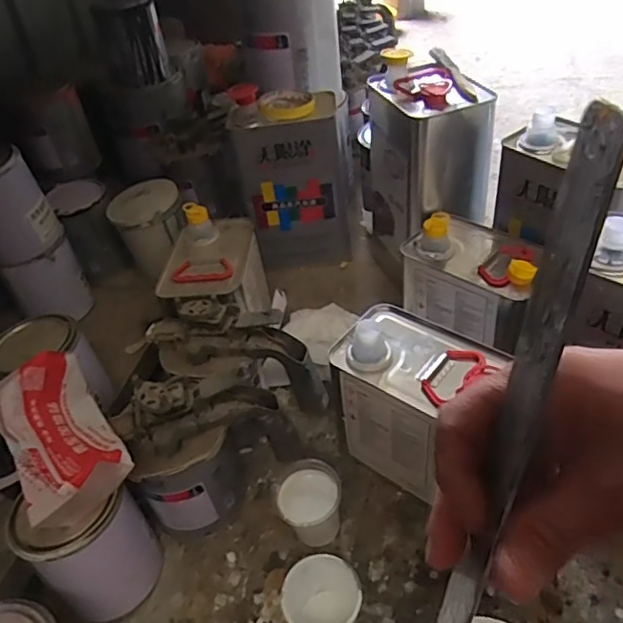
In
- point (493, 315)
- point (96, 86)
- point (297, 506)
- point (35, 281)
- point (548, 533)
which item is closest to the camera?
point (548, 533)

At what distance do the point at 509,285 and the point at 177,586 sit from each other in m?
0.489

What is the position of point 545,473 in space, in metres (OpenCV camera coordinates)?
(0.081, 0.056, 0.195)

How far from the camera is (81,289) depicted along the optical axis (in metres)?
0.845

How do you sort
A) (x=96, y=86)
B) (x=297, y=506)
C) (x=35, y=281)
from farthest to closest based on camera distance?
1. (x=96, y=86)
2. (x=35, y=281)
3. (x=297, y=506)

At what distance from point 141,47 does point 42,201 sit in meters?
0.381

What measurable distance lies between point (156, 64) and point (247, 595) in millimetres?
881

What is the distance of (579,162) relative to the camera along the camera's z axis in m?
0.152

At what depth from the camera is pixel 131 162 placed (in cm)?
111.7

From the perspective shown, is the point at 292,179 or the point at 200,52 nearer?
the point at 292,179

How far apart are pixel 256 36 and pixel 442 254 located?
0.482 meters

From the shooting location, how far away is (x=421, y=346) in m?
0.589

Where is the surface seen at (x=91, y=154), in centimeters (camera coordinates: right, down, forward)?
(-36.2, -25.8, 92.7)

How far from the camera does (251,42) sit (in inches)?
35.70

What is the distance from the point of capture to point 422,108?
0.705 m

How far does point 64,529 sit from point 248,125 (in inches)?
22.73

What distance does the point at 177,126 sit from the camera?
0.907m

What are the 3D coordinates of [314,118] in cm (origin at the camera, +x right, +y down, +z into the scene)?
(0.5, -27.3, 80.0)

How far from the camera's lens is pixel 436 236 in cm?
69.4

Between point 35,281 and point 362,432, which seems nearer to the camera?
point 362,432

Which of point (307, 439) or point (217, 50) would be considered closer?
point (307, 439)

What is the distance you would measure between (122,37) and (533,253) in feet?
2.551

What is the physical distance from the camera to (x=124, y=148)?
1.090m
